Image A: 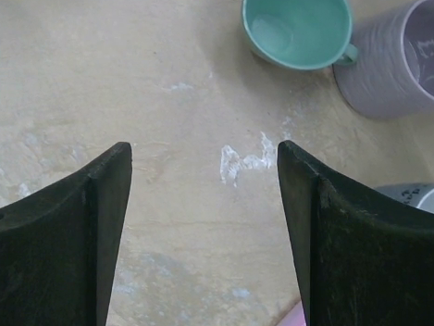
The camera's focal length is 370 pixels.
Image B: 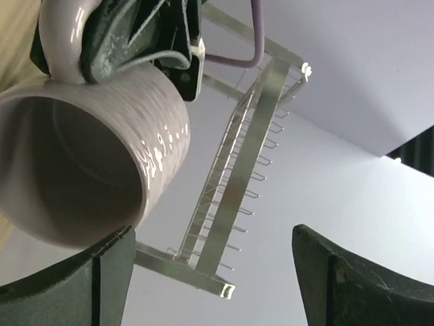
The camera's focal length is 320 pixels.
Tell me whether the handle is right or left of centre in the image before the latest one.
right
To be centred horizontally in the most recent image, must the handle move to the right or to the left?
right
